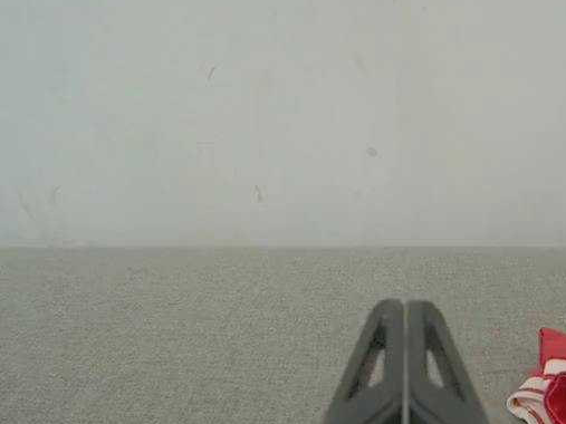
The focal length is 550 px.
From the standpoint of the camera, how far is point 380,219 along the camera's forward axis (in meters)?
0.600

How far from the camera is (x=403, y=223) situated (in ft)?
1.956

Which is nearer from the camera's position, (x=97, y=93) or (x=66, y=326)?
(x=66, y=326)

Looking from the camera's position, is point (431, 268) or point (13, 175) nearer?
point (431, 268)

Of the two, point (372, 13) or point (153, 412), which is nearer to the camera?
point (153, 412)

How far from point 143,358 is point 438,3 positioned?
386 mm

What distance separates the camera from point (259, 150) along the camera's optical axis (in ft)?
1.963

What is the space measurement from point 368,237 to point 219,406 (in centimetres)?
35.6

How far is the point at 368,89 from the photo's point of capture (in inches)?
21.41

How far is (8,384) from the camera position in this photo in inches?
12.87

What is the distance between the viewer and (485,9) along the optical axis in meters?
0.487

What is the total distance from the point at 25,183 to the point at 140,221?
129 millimetres

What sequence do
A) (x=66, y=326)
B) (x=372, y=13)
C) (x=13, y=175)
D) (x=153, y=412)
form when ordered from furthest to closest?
(x=13, y=175)
(x=372, y=13)
(x=66, y=326)
(x=153, y=412)

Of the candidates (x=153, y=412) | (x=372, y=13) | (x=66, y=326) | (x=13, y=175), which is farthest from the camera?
(x=13, y=175)

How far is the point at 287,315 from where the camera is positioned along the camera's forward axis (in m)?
0.360

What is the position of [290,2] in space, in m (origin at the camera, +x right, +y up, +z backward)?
(0.009, 0.192, -0.528)

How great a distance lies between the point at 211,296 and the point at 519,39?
357 millimetres

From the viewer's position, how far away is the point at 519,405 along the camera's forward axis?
0.829ft

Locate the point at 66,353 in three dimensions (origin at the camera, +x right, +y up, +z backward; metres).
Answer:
(-0.123, -0.083, -0.348)

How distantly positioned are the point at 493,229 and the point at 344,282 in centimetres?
26.2

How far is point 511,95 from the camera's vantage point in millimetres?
511

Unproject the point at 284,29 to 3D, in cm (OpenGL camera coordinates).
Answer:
(0.3, 17.1, -53.9)

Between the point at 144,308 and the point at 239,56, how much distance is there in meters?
0.280
